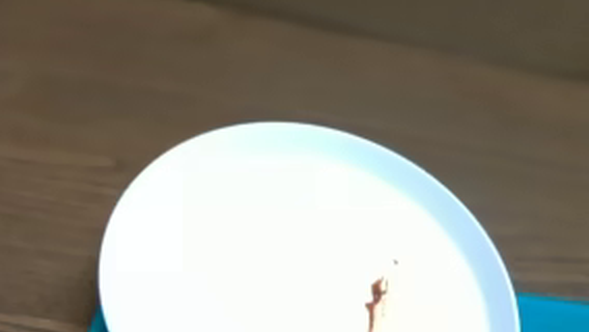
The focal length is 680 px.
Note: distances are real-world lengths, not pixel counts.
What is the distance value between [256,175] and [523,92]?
325mm

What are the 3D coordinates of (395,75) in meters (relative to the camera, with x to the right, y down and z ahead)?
(0.084, -0.075, 0.553)

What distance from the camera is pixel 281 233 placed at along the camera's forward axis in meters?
0.34

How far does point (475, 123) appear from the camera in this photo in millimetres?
516

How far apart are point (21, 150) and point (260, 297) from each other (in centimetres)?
16.9

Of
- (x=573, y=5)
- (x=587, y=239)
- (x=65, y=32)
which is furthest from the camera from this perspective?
(x=573, y=5)

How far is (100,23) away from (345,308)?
32.4 centimetres

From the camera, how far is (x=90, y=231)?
346 mm

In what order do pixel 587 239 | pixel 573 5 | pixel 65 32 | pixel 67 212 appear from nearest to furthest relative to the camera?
1. pixel 67 212
2. pixel 587 239
3. pixel 65 32
4. pixel 573 5

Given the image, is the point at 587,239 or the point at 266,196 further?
the point at 587,239

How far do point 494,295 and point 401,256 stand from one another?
49mm

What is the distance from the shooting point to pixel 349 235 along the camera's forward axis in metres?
0.34

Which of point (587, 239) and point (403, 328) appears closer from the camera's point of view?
point (403, 328)

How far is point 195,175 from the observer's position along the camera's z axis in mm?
326

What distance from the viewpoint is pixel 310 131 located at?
0.35 metres

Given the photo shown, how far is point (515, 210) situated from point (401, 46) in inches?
8.88

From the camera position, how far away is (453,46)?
614mm

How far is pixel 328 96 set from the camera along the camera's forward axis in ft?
1.66

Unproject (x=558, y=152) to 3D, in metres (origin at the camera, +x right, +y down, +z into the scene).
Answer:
(0.200, -0.010, 0.501)

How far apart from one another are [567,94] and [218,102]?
1.063 feet

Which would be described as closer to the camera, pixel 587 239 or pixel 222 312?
pixel 222 312

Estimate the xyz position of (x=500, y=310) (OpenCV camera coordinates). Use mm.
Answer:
(95, 66, 312)

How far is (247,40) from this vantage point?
55.4cm
